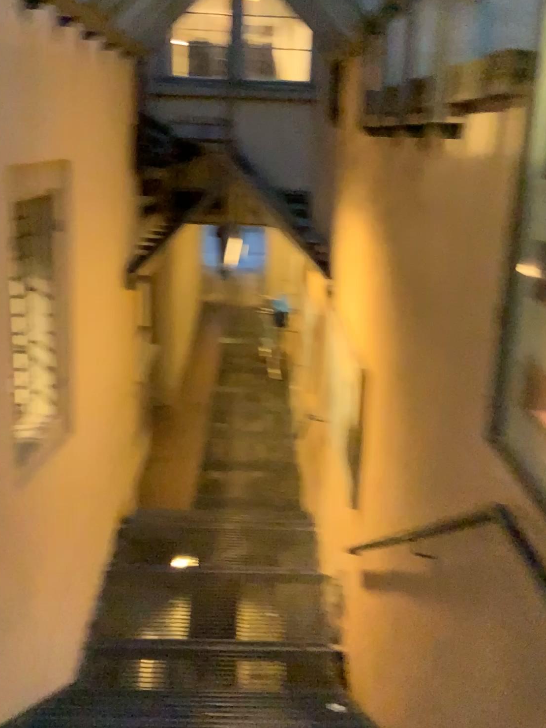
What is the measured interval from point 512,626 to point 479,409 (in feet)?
1.97

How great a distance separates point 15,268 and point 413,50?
8.61 ft

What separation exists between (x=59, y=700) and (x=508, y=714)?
2705mm

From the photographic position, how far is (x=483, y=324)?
2.19m

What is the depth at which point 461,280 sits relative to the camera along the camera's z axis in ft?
7.72

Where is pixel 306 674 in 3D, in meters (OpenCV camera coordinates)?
(0.20, 1.86, 4.78)

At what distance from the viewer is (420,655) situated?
2703 mm

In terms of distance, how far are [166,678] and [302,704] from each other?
889 mm

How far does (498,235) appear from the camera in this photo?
208cm

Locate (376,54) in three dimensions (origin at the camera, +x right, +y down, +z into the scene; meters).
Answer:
(0.61, -1.82, 4.58)

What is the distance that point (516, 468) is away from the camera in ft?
6.33

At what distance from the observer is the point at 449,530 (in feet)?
8.06

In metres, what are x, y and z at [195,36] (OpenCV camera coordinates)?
(-0.42, -1.79, 4.24)

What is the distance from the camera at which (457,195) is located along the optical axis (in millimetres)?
2368

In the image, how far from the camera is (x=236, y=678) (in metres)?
4.60

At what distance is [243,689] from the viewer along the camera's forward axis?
14.4ft
